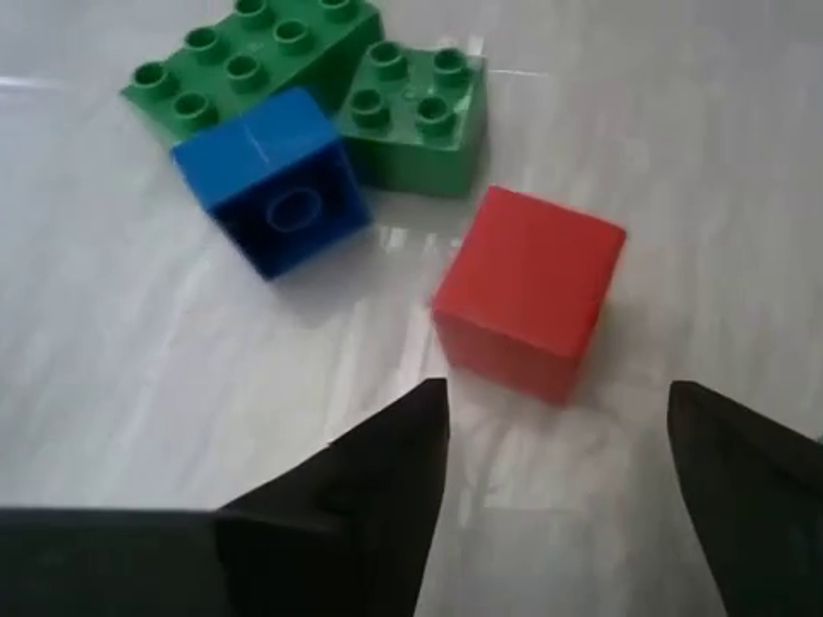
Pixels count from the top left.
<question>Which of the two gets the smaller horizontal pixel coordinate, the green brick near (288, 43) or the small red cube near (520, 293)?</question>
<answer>The green brick.</answer>
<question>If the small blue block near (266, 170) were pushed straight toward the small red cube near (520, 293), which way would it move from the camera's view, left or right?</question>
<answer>Right.</answer>
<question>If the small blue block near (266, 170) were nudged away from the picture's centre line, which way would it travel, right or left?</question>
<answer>Left.</answer>
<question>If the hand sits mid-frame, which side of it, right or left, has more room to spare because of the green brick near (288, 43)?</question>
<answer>Right.</answer>
